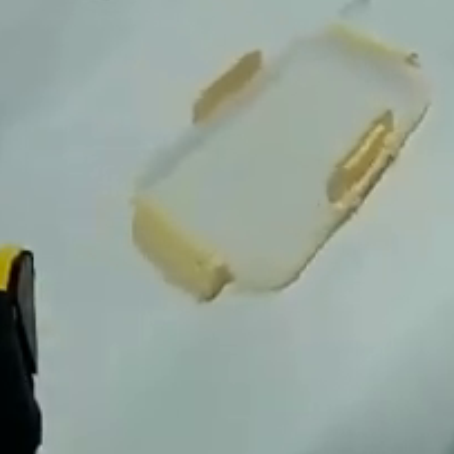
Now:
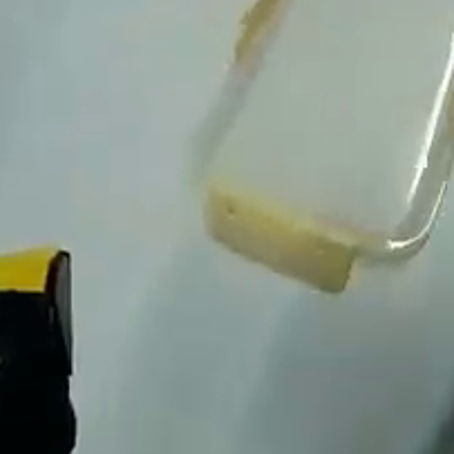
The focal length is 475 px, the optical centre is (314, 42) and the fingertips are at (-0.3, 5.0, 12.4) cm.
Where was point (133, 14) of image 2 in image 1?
[142, 73]
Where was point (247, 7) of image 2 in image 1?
[209, 83]
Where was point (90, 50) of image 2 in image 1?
[100, 90]
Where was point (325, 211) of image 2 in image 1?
[214, 241]
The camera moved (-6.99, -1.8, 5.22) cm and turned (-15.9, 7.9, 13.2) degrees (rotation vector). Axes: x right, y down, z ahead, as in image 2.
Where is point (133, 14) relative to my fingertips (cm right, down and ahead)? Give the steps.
Match in image 1: (142, 73)
Lens distortion: large, but it mostly cancels out here
With the camera's turn undone = (142, 73) rotated by (15.9, -7.9, -13.2) degrees = (59, -12)
Shift in x = 59 − 133 = -74 px
Pixels from centre = 59 − 314 = -255 px
Depth = (focal length × move right − pixels from centre × move ahead) / shift = (475 × (-6.99) − (-255) × 5.22) / (-74) = (-3320.25 − (-1331.1)) / (-74) = -1989.15 / (-74) = 26.9 cm
Right of the camera ≈ -10.8 cm
Down from the camera ≈ -1.7 cm
From the fingertips = (right, down, depth) − fingertips = (-10.8, -1.7, 26.9) − (-0.3, 5.0, 12.4) = (-10.5, -6.7, 14.5) cm
Is that point where the fingertips would close? no
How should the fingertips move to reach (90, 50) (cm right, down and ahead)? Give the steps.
Match in image 1: (100, 90)
Lens distortion: large, but it mostly cancels out here
With the camera's turn undone = (100, 90) rotated by (15.9, -7.9, -13.2) degrees = (20, 16)
Shift in x = 20 − 90 = -70 px
Pixels from centre = 20 − 314 = -294 px
Depth = (focal length × move right − pixels from centre × move ahead) / shift = (475 × (-6.99) − (-294) × 5.22) / (-70) = (-3320.25 − (-1534.68)) / (-70) = -1785.57 / (-70) = 25.5 cm
Right of the camera ≈ -13.0 cm
Down from the camera ≈ 0.5 cm
From the fingertips = (right, down, depth) − fingertips = (-13.0, 0.5, 25.5) − (-0.3, 5.0, 12.4) = (-12.7, -4.5, 13.1) cm
Is that point where the fingertips would close? no
